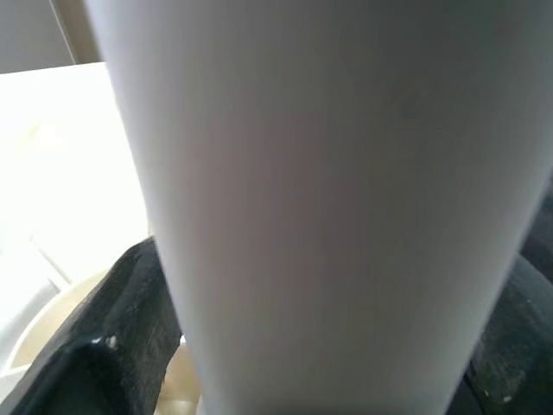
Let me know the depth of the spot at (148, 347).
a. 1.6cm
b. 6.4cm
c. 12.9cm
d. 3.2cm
b. 6.4cm
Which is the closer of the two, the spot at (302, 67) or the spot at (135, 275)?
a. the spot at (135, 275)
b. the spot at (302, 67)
b. the spot at (302, 67)
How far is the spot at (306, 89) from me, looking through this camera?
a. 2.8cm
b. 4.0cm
b. 4.0cm
